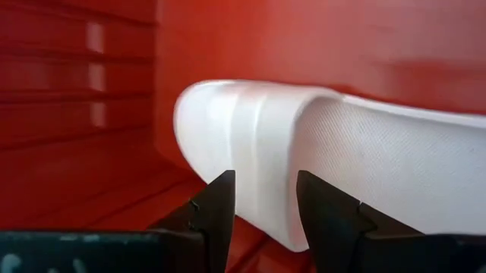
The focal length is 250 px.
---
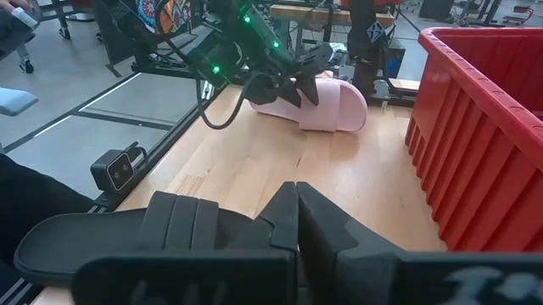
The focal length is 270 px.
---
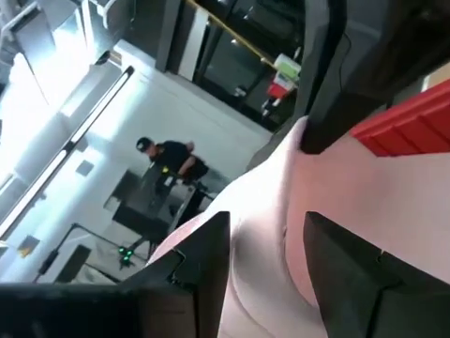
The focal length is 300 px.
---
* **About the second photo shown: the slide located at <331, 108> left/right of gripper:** right
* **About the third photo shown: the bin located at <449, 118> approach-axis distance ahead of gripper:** 19.8 cm
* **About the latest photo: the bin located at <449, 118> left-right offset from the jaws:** right by 19.3 cm
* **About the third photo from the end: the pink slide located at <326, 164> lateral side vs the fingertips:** right
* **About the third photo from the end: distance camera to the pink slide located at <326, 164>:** 16.5 cm
